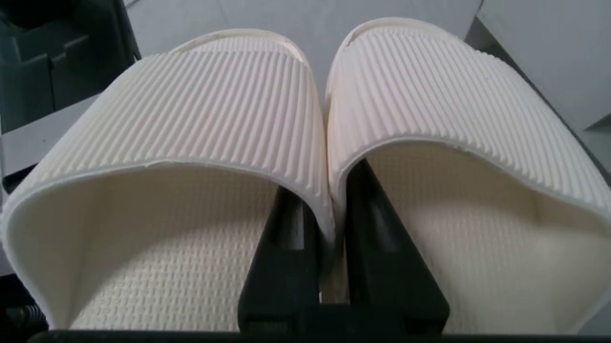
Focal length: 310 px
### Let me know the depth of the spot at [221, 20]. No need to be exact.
About 75 centimetres from the camera.

